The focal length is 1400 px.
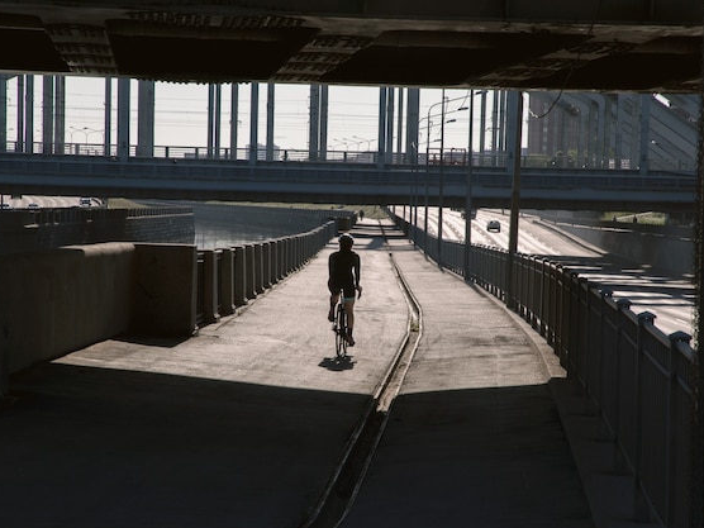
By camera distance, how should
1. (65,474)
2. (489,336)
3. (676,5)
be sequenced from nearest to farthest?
(65,474) → (676,5) → (489,336)

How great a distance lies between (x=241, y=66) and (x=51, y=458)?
1300cm

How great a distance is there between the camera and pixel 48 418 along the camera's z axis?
13.8 m

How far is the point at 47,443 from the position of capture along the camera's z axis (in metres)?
12.4

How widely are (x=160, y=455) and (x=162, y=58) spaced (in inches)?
486

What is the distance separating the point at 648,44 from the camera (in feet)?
72.8

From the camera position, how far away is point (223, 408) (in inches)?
630

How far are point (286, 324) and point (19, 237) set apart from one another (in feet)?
67.4

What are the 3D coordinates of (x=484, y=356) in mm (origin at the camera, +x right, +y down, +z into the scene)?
(2244, 1567, 23738)

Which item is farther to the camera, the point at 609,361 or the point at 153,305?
the point at 153,305

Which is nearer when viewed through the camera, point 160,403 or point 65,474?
point 65,474

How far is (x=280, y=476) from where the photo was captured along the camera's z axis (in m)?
11.8

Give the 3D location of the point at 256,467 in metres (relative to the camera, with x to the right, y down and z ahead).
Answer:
(-0.83, 1.78, 12.21)

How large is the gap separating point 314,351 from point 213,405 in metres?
7.52

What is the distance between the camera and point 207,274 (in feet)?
85.7

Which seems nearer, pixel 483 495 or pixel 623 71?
pixel 483 495

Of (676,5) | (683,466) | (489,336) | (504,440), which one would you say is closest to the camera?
(683,466)

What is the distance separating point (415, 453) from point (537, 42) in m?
9.53

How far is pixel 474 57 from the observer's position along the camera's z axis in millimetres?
23269

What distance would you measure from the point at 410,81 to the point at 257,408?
1001cm

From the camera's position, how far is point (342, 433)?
14.6 meters

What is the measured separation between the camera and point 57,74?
26.2 meters

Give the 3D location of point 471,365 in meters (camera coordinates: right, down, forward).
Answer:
(1.92, 1.63, 22.50)
